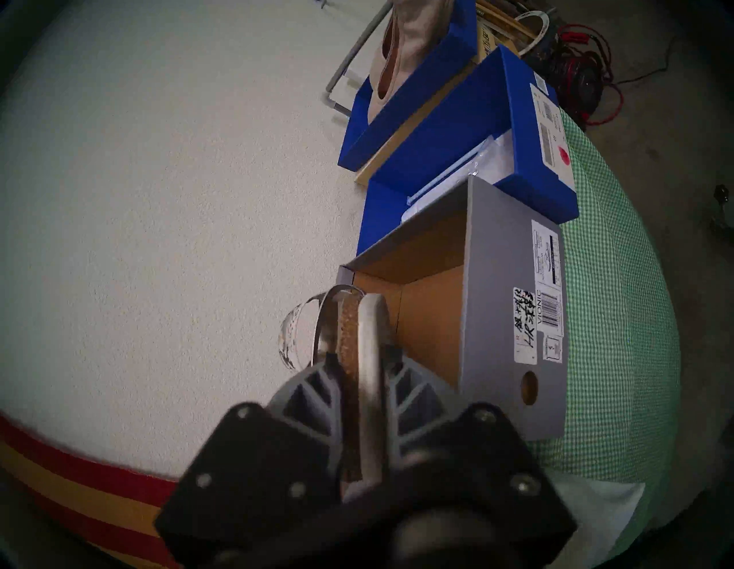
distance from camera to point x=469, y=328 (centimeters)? About 16cm.
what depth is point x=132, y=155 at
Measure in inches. About 14in.
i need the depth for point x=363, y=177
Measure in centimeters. About 49cm.
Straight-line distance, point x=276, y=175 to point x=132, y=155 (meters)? About 0.23m.
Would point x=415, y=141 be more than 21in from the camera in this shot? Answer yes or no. No.
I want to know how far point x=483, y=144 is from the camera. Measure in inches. About 14in.
